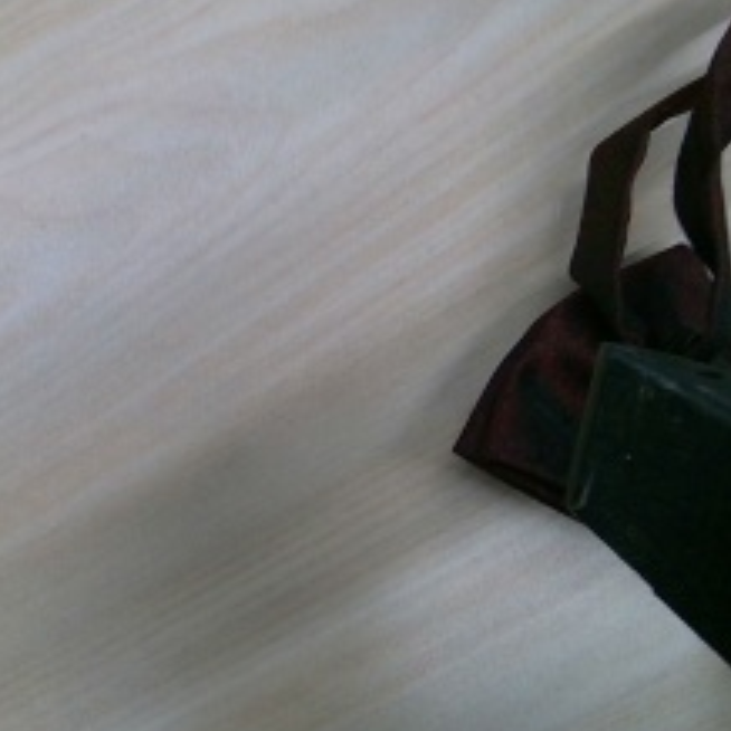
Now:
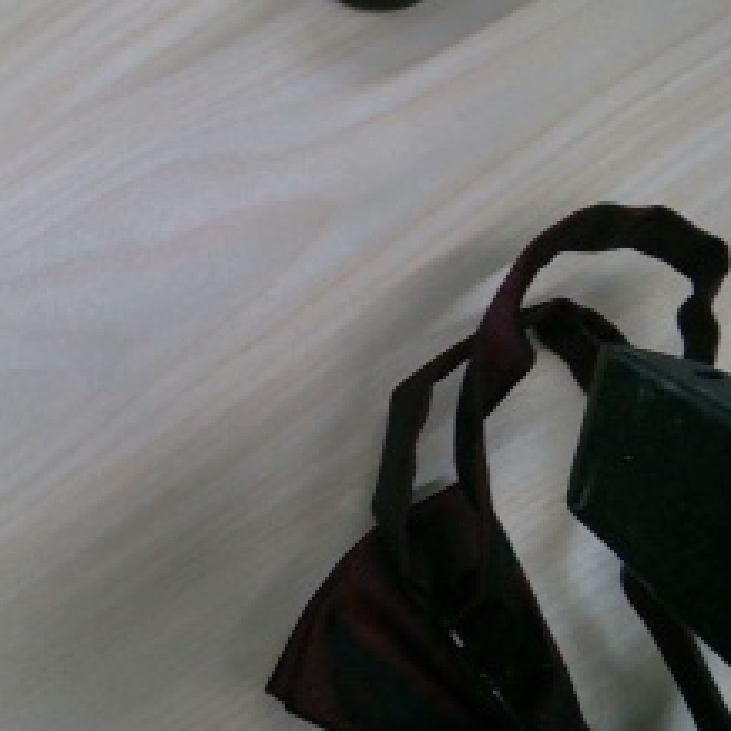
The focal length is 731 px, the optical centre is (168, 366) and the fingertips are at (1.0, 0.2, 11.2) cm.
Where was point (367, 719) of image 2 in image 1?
[564, 470]
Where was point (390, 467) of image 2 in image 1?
[591, 234]
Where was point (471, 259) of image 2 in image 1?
[684, 14]
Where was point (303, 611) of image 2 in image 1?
[493, 374]
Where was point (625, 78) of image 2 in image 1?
out of view
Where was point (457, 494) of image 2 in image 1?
[685, 253]
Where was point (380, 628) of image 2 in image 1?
[579, 390]
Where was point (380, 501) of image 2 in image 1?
[579, 266]
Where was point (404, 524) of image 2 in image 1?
[617, 283]
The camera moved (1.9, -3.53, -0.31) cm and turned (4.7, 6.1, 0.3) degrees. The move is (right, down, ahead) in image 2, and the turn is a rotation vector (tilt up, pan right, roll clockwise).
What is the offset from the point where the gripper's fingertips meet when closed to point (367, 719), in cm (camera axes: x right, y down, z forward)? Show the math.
Same point in image 1: (564, 470)
Lens distortion: small
Corrected for the turn = (564, 470) rotated by (-4.7, -6.1, -0.3) degrees = (474, 523)
Disparity in y = 523 - 719 = -196 px
Pixels from centre = 523 - 366 = 157 px
Depth = (focal length * move down - pixels from centre * move ahead) / disparity = (731 * (-3.53) - 157 * (-0.31)) / (-196) = (-2580.43 - (-48.67)) / (-196) = -2531.76 / (-196) = 12.9 cm
Right of the camera = (x - centre x) * depth / focal length = (367 - 168) * 12.9 / 731 = 3.5 cm
Down from the camera = (y - centre y) * depth / focal length = (719 - 366) * 12.9 / 731 = 6.2 cm
From the fingertips = (right, down, depth) - fingertips = (3.5, 6.2, 12.9) - (1.0, 0.2, 11.2) = (2.5, 6.0, 1.7) cm
Is that point where the fingertips would close? no
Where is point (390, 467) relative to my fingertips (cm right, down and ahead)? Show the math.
Same point in image 1: (591, 234)
Lens distortion: small
Corrected for the turn = (591, 234) rotated by (-4.7, -6.1, -0.3) degrees = (488, 299)
Disparity in y = 299 - 467 = -168 px
Pixels from centre = 299 - 366 = -67 px
Depth = (focal length * move down - pixels from centre * move ahead) / disparity = (731 * (-3.53) - (-67) * (-0.31)) / (-168) = (-2580.43 - 20.77) / (-168) = -2601.2 / (-168) = 15.5 cm
Right of the camera = (x - centre x) * depth / focal length = (390 - 168) * 15.5 / 731 = 4.7 cm
Down from the camera = (y - centre y) * depth / focal length = (467 - 366) * 15.5 / 731 = 2.1 cm
From the fingertips = (right, down, depth) - fingertips = (4.7, 2.1, 15.5) - (1.0, 0.2, 11.2) = (3.7, 1.9, 4.3) cm
Is that point where the fingertips would close? no
